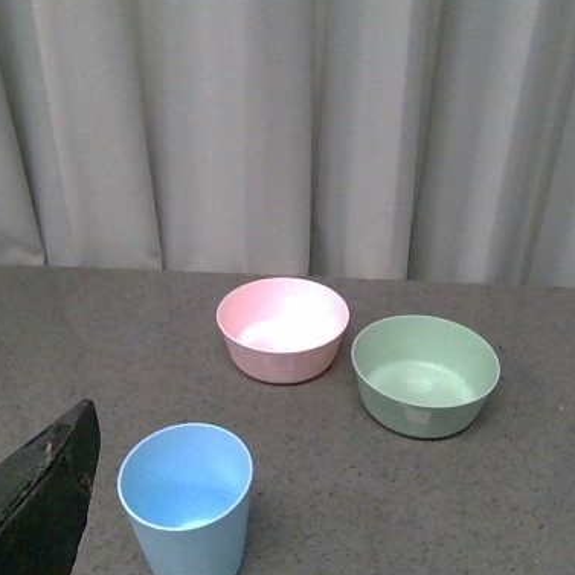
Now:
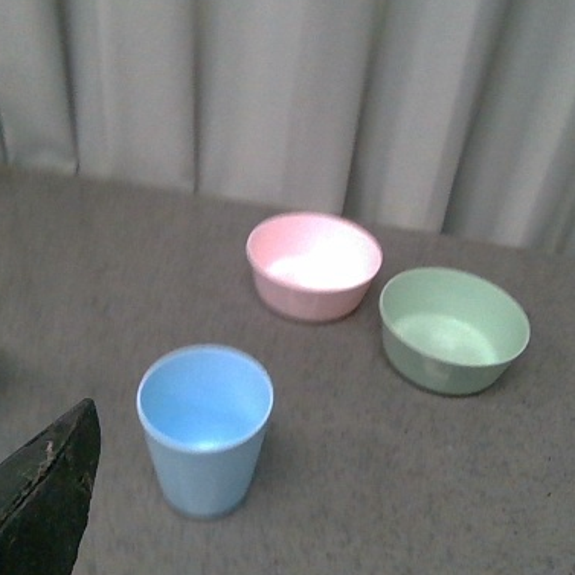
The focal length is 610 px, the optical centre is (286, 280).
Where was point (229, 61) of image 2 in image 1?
[181, 142]
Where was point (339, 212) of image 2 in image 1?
[305, 271]
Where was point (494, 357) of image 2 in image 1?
[471, 395]
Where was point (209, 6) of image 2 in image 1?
[156, 94]
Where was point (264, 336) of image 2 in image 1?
[244, 404]
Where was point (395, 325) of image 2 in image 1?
[370, 376]
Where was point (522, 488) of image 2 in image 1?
[514, 524]
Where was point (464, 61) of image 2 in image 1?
[402, 116]
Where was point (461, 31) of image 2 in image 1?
[394, 89]
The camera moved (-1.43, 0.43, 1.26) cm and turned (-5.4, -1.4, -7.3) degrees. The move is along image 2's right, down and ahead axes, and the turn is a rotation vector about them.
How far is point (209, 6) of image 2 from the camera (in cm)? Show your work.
Match in image 1: (156, 94)
Lens distortion: small
With the camera's turn undone = (156, 94) rotated by (5.4, 1.4, 7.3) degrees = (196, 15)
Parallax in x = 196 - 209 = -13 px
Pixels from centre = 196 - 286 = -90 px
Depth = (focal length * move right - pixels from centre * move ahead) / parallax = (610 * (-1.43) - (-90) * 1.26) / (-13) = (-872.3 - (-113.4)) / (-13) = -758.9 / (-13) = 58.4 cm
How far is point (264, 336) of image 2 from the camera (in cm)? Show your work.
Match in image 1: (244, 404)
Lens distortion: small
With the camera's turn undone = (244, 404) rotated by (5.4, 1.4, 7.3) degrees = (248, 340)
Parallax in x = 248 - 264 = -16 px
Pixels from centre = 248 - 286 = -38 px
Depth = (focal length * move right - pixels from centre * move ahead) / parallax = (610 * (-1.43) - (-38) * 1.26) / (-16) = (-872.3 - (-47.88)) / (-16) = -824.42 / (-16) = 51.5 cm
